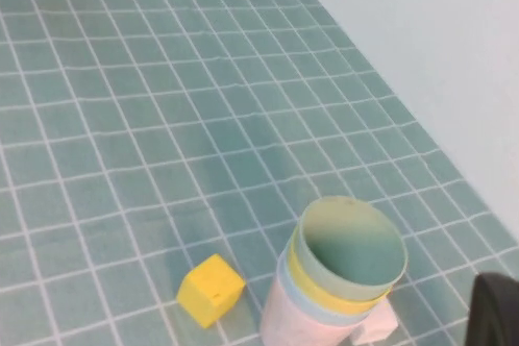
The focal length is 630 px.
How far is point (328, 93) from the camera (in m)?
0.74
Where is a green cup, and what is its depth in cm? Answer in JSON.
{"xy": [349, 248], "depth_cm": 46.3}
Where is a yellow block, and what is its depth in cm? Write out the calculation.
Pixel: (211, 288)
Edge pixels: (188, 311), (231, 269)
Apparent span = √((231 − 188)² + (311 − 269)²) = 60 px
Real span ≈ 4.6 cm
Depth = focal length × real span ÷ apparent span = 630 × 4.6 ÷ 60 = 48.3 cm
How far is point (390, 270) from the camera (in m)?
0.43
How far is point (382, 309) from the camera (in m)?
0.52
